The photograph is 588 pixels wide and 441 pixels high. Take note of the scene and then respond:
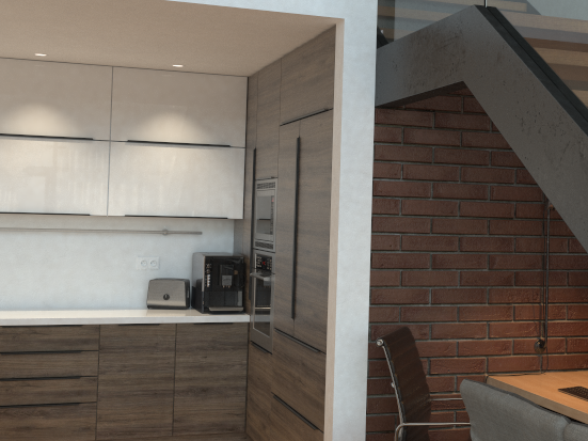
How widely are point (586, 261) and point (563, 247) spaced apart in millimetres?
150

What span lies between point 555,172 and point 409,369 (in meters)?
1.59

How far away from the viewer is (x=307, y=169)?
4.84 metres

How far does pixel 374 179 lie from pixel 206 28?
1.15 m

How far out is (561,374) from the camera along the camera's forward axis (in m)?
4.56

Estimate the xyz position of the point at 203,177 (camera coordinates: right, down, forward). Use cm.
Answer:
(-59, -28, 626)

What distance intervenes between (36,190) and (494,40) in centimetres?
364

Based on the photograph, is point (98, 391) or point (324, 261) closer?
point (324, 261)

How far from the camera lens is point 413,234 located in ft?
14.5

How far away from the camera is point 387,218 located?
4.38 m

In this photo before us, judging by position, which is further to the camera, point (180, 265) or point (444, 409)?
point (180, 265)

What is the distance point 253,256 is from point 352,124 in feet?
6.20

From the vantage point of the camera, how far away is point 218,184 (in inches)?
247

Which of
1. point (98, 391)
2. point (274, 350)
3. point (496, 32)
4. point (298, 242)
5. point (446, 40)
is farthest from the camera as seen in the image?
point (98, 391)

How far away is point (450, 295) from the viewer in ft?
14.6

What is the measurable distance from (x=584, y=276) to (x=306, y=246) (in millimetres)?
1407

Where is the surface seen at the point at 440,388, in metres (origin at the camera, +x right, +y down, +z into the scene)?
(0.69, 0.79, 4.46)

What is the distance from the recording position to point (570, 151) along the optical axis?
269 centimetres

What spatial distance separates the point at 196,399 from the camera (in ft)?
19.7

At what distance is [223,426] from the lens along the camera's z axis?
6.05m

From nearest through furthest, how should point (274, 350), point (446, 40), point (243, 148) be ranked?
point (446, 40) < point (274, 350) < point (243, 148)

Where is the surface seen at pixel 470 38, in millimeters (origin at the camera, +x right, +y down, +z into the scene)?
(636, -657, 3364)
